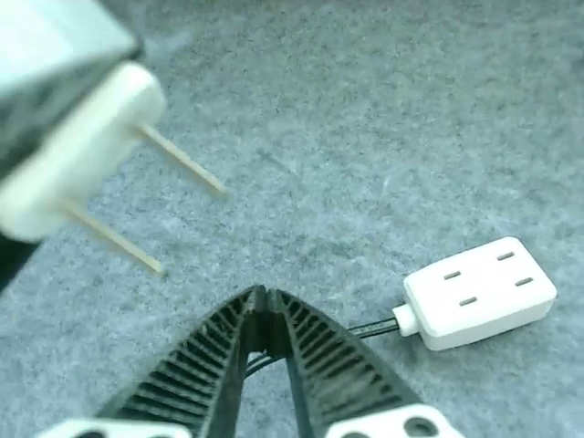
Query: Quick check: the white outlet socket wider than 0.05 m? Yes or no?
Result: no
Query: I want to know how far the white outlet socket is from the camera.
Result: 0.153 m
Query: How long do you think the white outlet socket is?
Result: 0.056 m
